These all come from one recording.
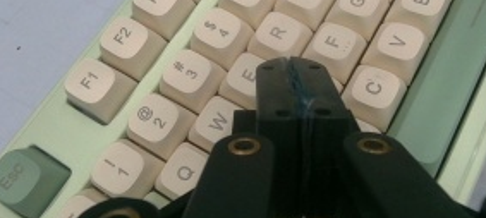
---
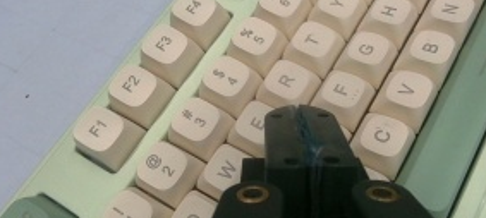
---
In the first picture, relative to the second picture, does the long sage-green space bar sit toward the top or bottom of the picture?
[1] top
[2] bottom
[1] top
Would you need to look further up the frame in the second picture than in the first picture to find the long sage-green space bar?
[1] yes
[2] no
[2] no
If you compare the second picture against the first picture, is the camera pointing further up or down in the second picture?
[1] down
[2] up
[2] up
